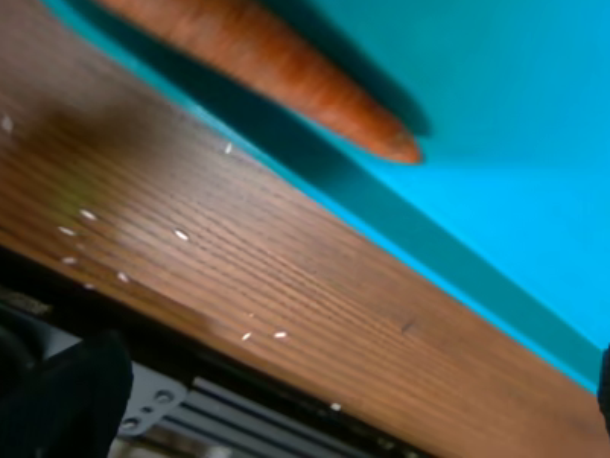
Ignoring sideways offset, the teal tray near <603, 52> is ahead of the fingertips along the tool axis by 92 mm.
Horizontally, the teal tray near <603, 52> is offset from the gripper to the right.
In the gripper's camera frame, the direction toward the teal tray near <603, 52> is up.
